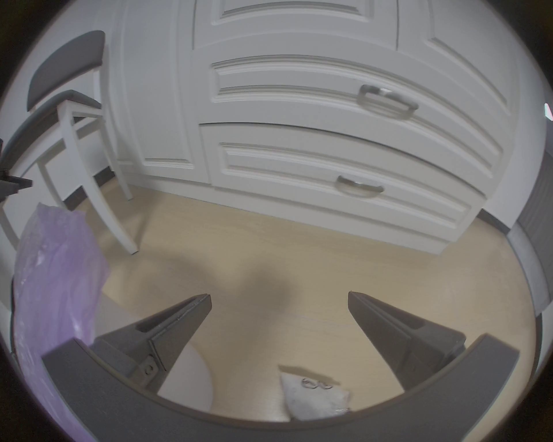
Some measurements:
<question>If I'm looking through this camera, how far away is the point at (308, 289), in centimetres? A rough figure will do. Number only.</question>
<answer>30</answer>
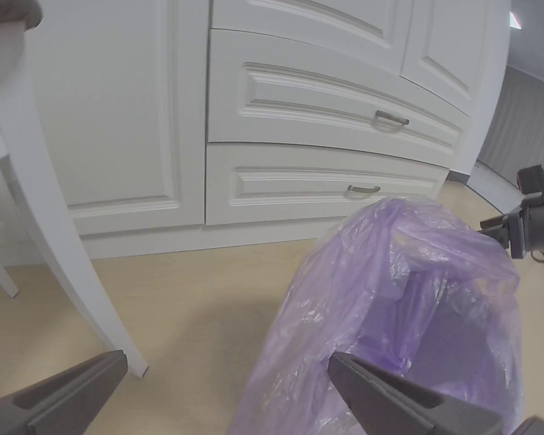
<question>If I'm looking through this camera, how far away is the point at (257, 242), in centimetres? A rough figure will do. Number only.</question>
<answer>57</answer>
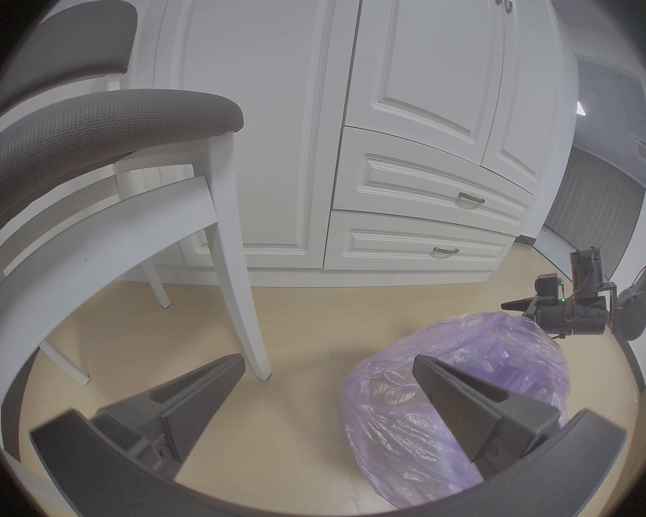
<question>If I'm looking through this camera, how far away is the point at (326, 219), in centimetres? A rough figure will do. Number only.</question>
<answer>45</answer>
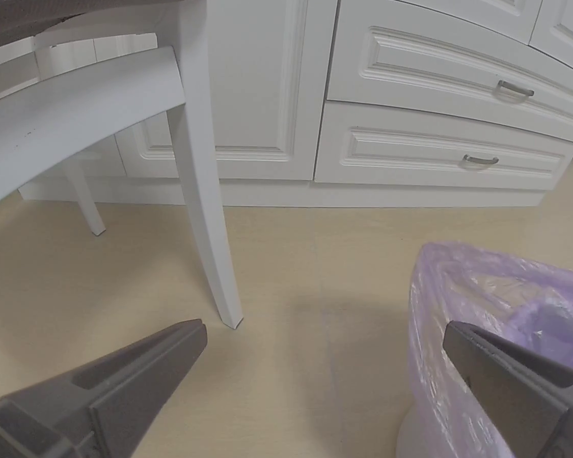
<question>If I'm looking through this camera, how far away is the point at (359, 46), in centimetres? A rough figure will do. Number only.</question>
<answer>35</answer>
